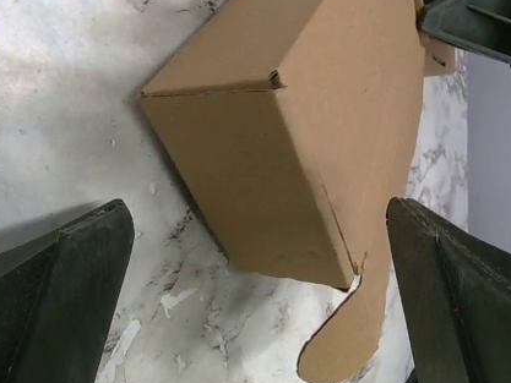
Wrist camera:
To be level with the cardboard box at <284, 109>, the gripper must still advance 1.1 cm.
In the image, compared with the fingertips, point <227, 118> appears higher.
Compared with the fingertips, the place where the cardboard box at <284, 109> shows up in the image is higher.
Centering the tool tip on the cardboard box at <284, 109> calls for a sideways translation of 0.8 cm right.
